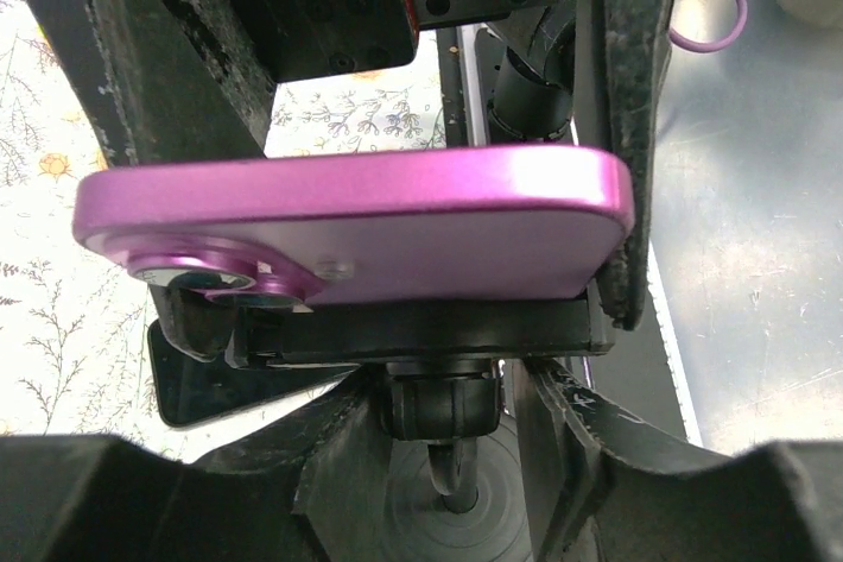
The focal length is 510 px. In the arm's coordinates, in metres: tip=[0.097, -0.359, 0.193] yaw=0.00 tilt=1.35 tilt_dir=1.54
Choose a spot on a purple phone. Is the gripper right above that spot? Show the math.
Purple phone: at (490, 222)
Going straight down, the gripper lands at: (424, 453)
Gap right in the image ~ -0.006 m, after correcting for the viewing angle (in raw pixels, the point is right of the landing spot)
Gap up in the image ~ -0.018 m, after correcting for the viewing angle (in raw pixels, the point is above the landing spot)
Image right, in the arm's axes = (cos(yaw), sin(yaw)) = (cos(0.00), sin(0.00)) = (1.000, 0.000)
Image up, in the arm's axes = (-sin(yaw), cos(yaw)) = (0.000, 1.000)
Move = gap right * image right + gap up * image up = -0.006 * (1.000, 0.000) + (-0.018) * (0.000, 1.000) = (-0.006, -0.018) m
Goal = tip + move = (0.097, -0.359) + (-0.006, -0.018) = (0.091, -0.377) m
Distance to move = sqrt((-0.006)**2 + (-0.018)**2) = 0.019 m
Lined up (within 0.02 m)? 0.019 < 0.02, so yes
